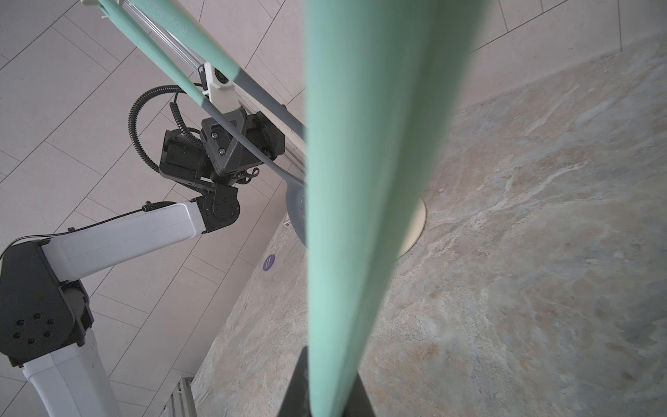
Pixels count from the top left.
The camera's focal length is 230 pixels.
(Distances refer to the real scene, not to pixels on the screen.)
range pixel 211,145 to pixel 582,252: 420 mm
range pixel 325,393 to pixel 225,134: 310 mm
range pixel 421,354 to pixel 518,170: 243 mm
depth of pixel 225,134: 304 mm
depth to pixel 518,170: 295 mm
greater camera distance (pixel 582,252, pixel 421,354): Pixel 421,354
pixel 325,393/pixel 211,145 closer to camera: Pixel 325,393
pixel 168,17 distance from lens: 192 mm
